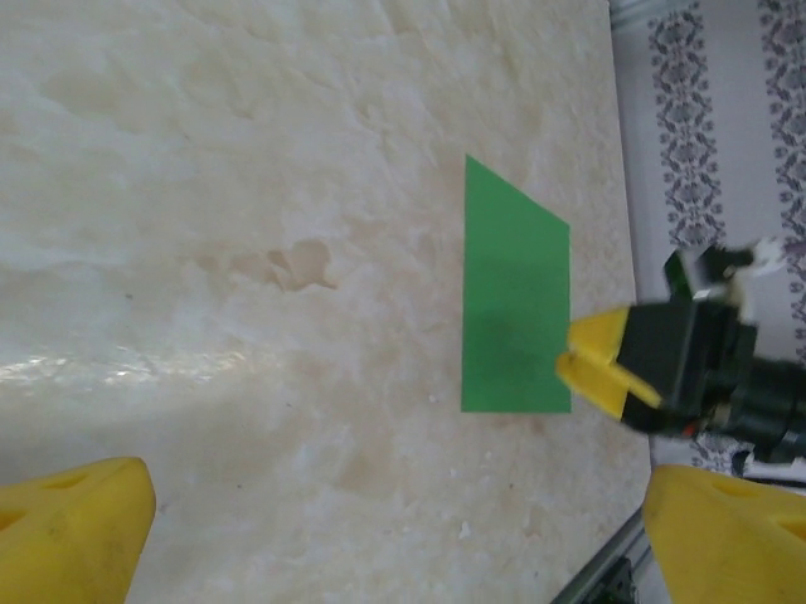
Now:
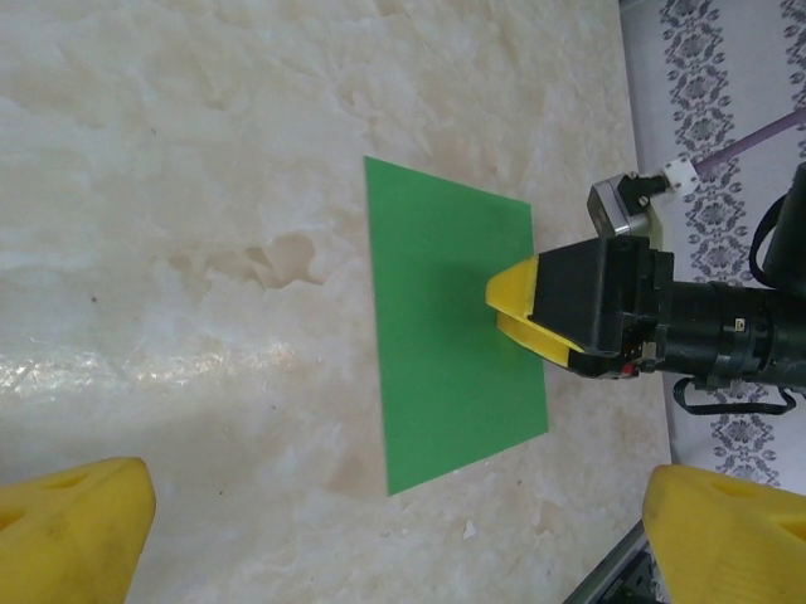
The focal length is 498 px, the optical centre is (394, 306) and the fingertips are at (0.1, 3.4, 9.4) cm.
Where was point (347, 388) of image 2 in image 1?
[356, 389]
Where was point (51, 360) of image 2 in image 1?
[88, 353]
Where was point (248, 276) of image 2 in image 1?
[269, 278]
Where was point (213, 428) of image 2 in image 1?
[233, 423]
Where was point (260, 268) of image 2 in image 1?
[280, 271]
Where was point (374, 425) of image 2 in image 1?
[380, 426]
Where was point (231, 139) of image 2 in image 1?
[256, 146]
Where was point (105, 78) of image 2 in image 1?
[144, 85]
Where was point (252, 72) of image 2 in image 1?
[277, 83]
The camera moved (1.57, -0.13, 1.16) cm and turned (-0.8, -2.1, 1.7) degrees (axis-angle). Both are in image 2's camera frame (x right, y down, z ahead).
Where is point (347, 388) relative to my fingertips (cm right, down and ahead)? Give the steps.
Match in image 1: (356, 389)
Lens distortion: small
Without the rotation = (356, 389) rotated by (0.8, 2.1, -1.7) degrees = (377, 383)
Disparity in x = 377 - 347 = 30 px
Pixels from centre = 377 - 394 = -17 px
Depth = (focal length * move right - pixels from centre * move ahead) / disparity = (498 * 1.57 - (-17) * 1.16) / 30 = (781.86 - (-19.72)) / 30 = 801.58 / 30 = 26.7 cm
Right of the camera = (x - centre x) * depth / focal length = (347 - 394) * 26.7 / 498 = -2.5 cm
Down from the camera = (y - centre y) * depth / focal length = (388 - 306) * 26.7 / 498 = 4.4 cm
From the fingertips = (right, down, depth) - fingertips = (-2.5, 4.4, 26.7) - (0.1, 3.4, 9.4) = (-2.6, 1.0, 17.3) cm
Between the fingers? no
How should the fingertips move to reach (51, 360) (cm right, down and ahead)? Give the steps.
Match in image 1: (88, 353)
Lens distortion: small
Without the rotation = (88, 353) rotated by (0.8, 2.1, -1.7) degrees = (114, 354)
Disparity in x = 114 - 51 = 63 px
Pixels from centre = 114 - 394 = -280 px
Depth = (focal length * move right - pixels from centre * move ahead) / disparity = (498 * 1.57 - (-280) * 1.16) / 63 = (781.86 - (-324.8)) / 63 = 1106.66 / 63 = 17.6 cm
Right of the camera ≈ -12.3 cm
Down from the camera ≈ 1.9 cm
From the fingertips = (right, down, depth) - fingertips = (-12.3, 1.9, 17.6) - (0.1, 3.4, 9.4) = (-12.4, -1.5, 8.2) cm
Between the fingers? no
